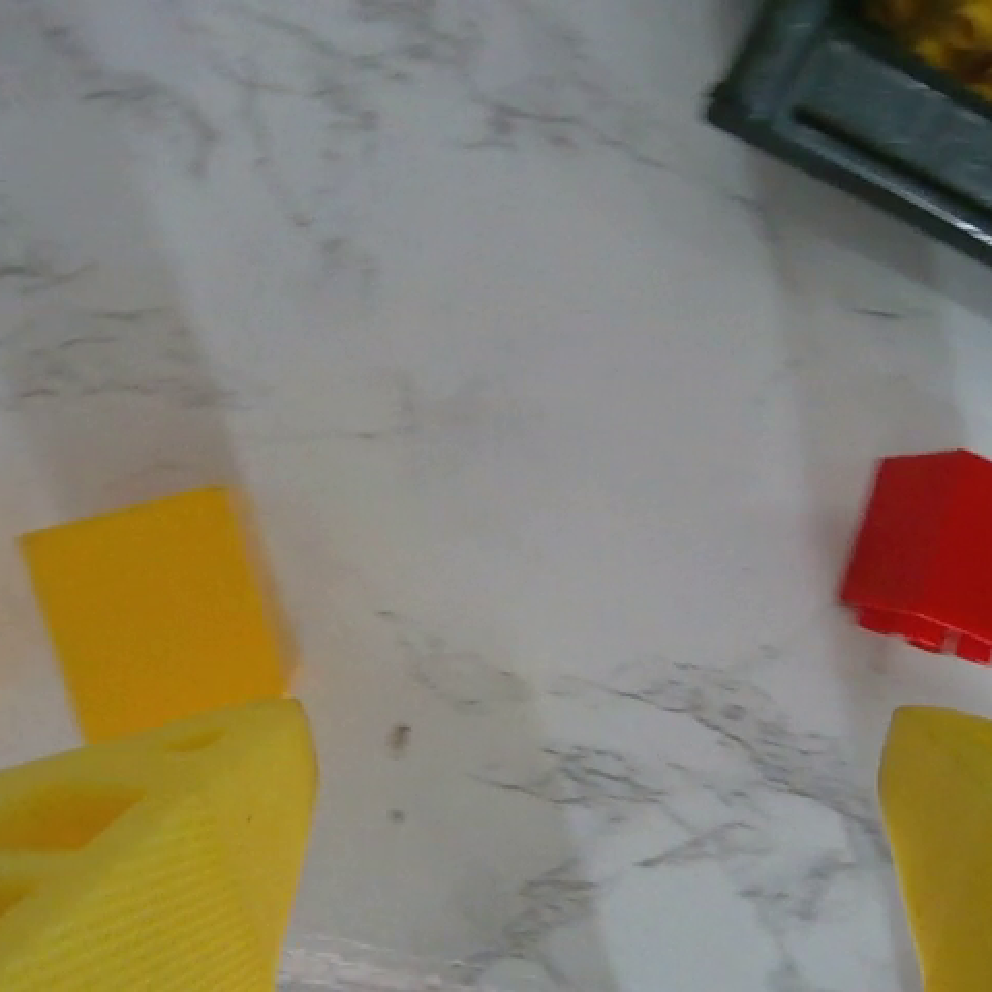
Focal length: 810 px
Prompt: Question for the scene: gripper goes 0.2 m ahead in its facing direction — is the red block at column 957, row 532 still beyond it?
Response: No.

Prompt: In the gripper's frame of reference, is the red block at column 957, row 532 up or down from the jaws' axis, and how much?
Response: Down: 0.022 m.

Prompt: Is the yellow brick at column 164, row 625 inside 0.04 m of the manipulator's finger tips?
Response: No.

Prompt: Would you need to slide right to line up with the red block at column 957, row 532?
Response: Yes.

